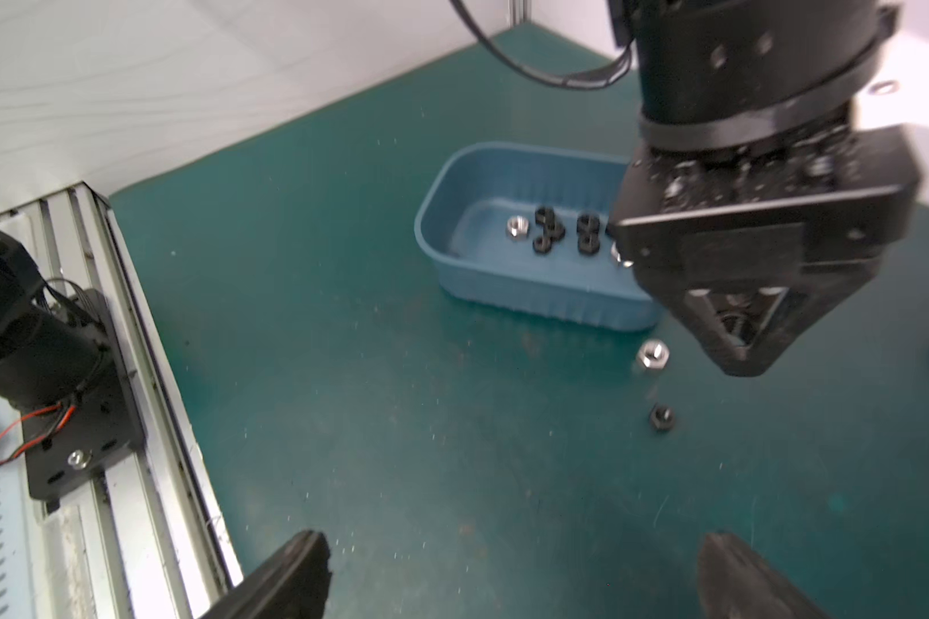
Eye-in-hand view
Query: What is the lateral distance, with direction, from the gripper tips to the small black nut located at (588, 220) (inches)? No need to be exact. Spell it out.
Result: right by four inches
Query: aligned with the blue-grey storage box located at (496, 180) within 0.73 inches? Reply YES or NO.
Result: NO
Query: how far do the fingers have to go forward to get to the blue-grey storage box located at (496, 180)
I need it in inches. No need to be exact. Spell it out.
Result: sixteen inches
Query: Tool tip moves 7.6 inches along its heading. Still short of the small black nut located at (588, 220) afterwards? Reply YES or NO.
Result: YES
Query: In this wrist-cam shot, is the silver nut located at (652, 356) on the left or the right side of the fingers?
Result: right
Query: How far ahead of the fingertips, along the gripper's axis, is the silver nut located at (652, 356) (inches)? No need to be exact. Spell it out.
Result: nine inches
